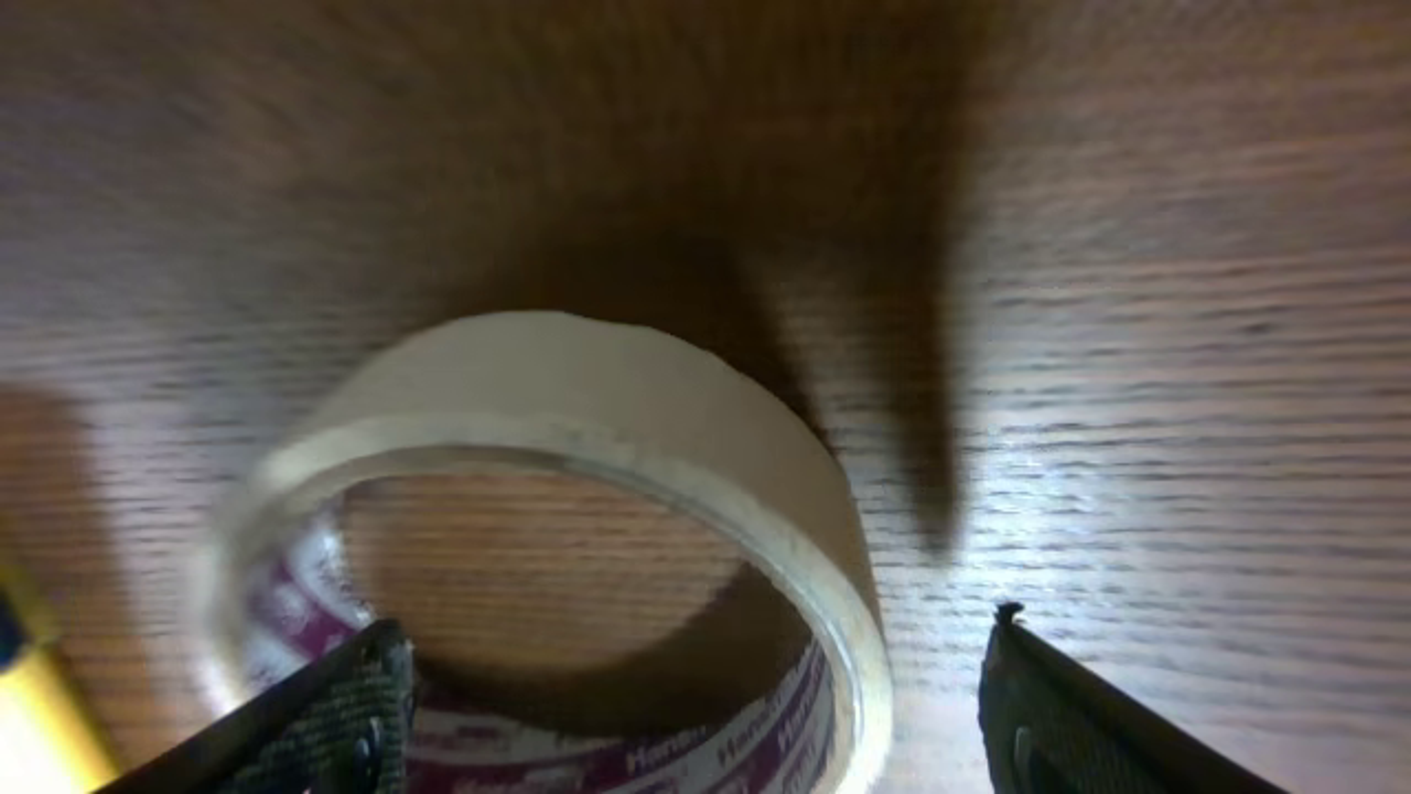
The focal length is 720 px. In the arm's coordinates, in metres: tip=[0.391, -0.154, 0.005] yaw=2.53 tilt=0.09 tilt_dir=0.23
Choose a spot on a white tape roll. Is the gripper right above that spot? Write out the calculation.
White tape roll: pixel (565, 393)
Where the gripper would land: (704, 570)
Gap right in the image ≈ -0.013 m
Gap up in the image ≈ 0.041 m
Image right, in the arm's axes = (cos(yaw), sin(yaw)) = (cos(2.53), sin(2.53)) = (-0.819, 0.574)
Image up, in the arm's axes = (-sin(yaw), cos(yaw)) = (-0.574, -0.819)
Move = gap right × image right + gap up × image up = -0.013 × (-0.819, 0.574) + 0.041 × (-0.574, -0.819) = (-0.013, -0.041) m
New position = tip + move = (0.391, -0.154) + (-0.013, -0.041) = (0.378, -0.195) m
Distance to move = √((-0.013)² + (-0.041)²) = 0.043 m
Lined up (within 0.02 m)? 0.043 ≥ 0.02, so no
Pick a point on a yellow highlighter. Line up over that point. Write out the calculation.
Yellow highlighter: pixel (56, 757)
Where the gripper would land: (704, 570)
Gap right in the image ≈ -0.120 m
Gap up in the image ≈ -0.045 m
Image right, in the arm's axes = (cos(yaw), sin(yaw)) = (cos(2.53), sin(2.53)) = (-0.819, 0.574)
Image up, in the arm's axes = (-sin(yaw), cos(yaw)) = (-0.574, -0.819)
Move = gap right × image right + gap up × image up = -0.120 × (-0.819, 0.574) + (-0.045) × (-0.574, -0.819) = (0.124, -0.032) m
New position = tip + move = (0.391, -0.154) + (0.124, -0.032) = (0.515, -0.186) m
Distance to move = √(0.124² + (-0.032)²) = 0.128 m
Lined up to begin with (within 0.02 m)? 0.128 ≥ 0.02, so no
